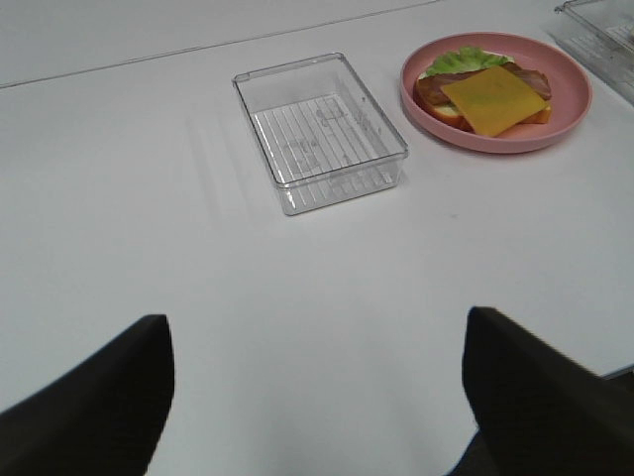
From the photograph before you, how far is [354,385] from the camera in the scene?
1.190 feet

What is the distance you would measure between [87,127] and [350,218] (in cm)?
33.5

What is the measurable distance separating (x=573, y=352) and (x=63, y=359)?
0.392 m

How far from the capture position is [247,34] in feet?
2.319

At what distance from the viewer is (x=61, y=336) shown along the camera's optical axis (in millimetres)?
398

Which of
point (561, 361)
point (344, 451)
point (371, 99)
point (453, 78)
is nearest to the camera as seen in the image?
point (561, 361)

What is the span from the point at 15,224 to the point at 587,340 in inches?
20.40

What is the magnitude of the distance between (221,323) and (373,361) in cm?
12.6

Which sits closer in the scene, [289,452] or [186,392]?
[289,452]

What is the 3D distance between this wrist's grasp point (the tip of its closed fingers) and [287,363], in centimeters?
26.8

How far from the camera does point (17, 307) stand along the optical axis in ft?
1.369

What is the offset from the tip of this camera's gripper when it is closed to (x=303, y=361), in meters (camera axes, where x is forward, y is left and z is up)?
(0.256, 0.009, -0.080)

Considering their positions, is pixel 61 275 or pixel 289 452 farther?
pixel 61 275

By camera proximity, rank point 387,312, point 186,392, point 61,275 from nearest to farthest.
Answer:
1. point 186,392
2. point 387,312
3. point 61,275

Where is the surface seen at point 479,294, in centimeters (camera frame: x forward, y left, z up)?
(41.1, -13.8, -6.5)

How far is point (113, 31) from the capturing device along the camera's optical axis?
72.3 cm

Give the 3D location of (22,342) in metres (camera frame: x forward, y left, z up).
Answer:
(0.396, 0.235, -0.101)

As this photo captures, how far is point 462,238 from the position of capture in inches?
17.75

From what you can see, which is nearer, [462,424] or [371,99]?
[462,424]

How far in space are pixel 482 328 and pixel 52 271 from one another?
0.430 metres

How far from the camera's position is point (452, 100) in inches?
21.24

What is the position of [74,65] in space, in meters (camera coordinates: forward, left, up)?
(0.665, 0.324, 0.203)

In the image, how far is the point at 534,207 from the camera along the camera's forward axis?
1.549 feet

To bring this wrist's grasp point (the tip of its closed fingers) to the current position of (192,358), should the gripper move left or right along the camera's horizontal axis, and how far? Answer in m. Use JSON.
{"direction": "left", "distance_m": 0.095}

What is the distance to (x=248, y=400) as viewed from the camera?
0.358 m

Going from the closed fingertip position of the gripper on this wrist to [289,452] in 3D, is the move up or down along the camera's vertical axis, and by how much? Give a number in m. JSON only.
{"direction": "down", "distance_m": 0.128}

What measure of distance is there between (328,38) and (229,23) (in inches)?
6.08
